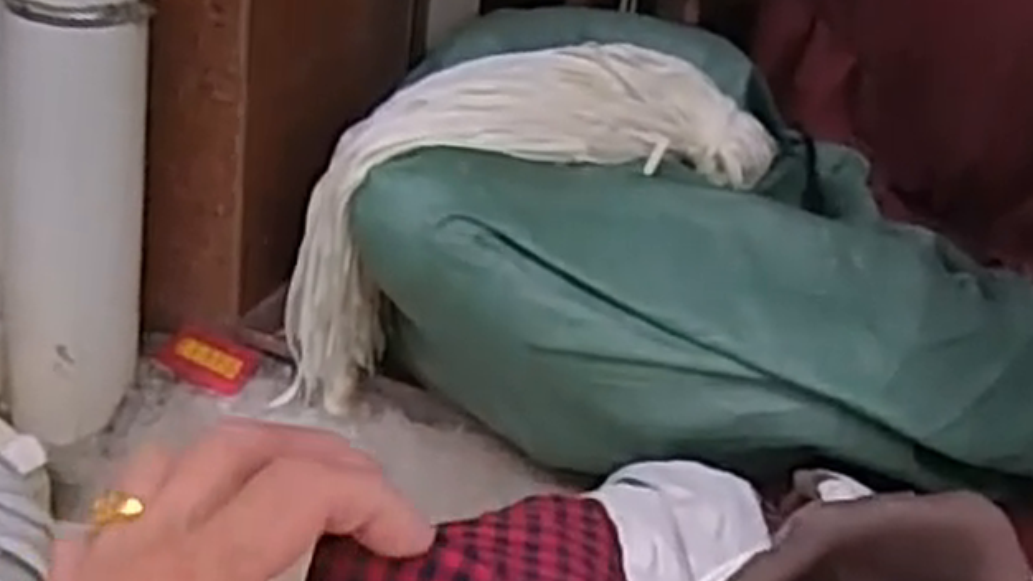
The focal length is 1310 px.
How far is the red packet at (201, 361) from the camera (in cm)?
118.8
